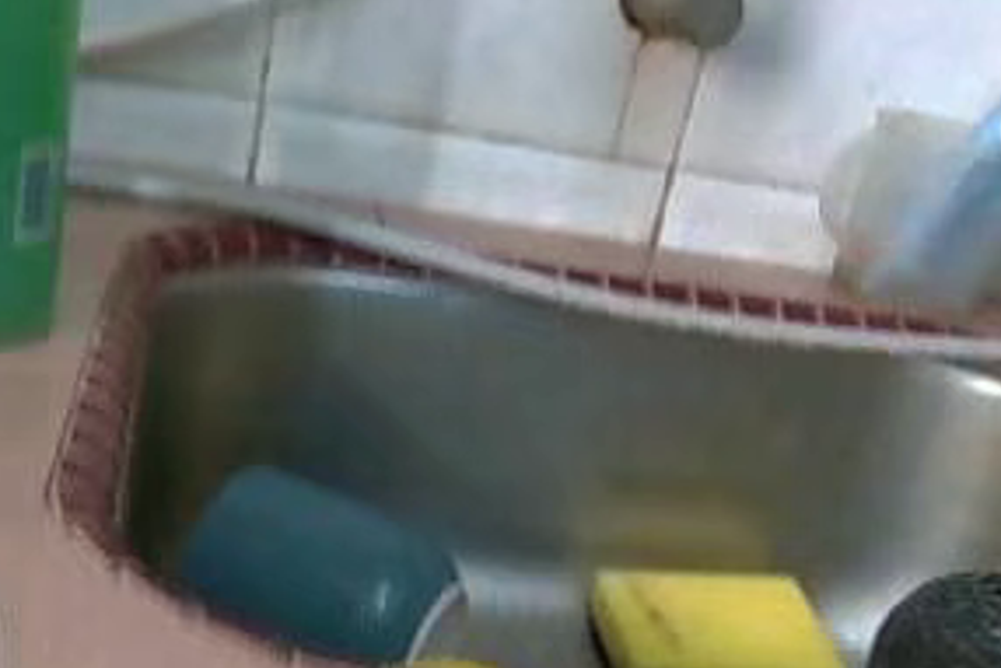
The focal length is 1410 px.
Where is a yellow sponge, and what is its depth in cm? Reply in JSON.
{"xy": [743, 634], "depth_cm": 60.4}
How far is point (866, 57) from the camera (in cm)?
63.9
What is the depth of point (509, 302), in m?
0.582
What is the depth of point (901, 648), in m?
0.101
